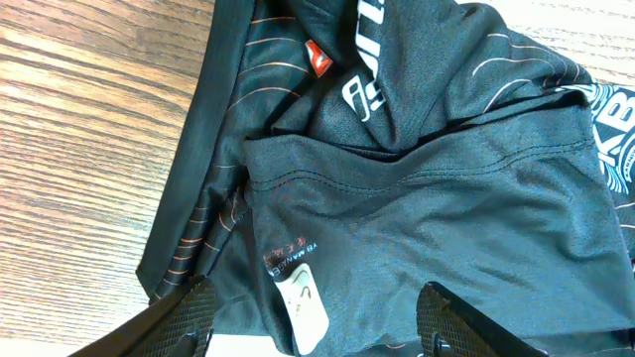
Between pixel [277, 175] and pixel [589, 40], the nearer to the camera turns out to be pixel [277, 175].
The real-world distance between pixel [526, 218] and pixel [345, 328] is approximately 9.9 centimeters.
From the lens, pixel [345, 328] is about 15.8 centimeters away.
The depth of pixel [114, 277] exceeds that of pixel [181, 17] by 4.0 centimeters.
The distance from the camera to pixel [82, 169] is 14.4 centimeters.
